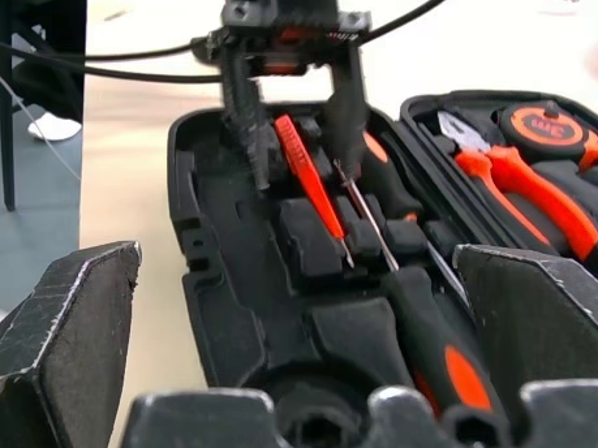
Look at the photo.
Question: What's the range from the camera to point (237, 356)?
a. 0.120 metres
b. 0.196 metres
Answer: b

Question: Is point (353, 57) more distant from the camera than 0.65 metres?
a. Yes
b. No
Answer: b

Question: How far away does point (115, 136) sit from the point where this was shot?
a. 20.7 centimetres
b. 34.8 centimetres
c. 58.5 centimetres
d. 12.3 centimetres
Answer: b

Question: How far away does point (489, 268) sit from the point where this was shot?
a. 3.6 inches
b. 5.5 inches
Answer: a

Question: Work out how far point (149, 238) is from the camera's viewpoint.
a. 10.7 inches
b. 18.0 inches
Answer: a

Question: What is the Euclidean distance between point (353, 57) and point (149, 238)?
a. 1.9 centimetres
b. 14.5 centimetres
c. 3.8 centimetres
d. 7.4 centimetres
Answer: b

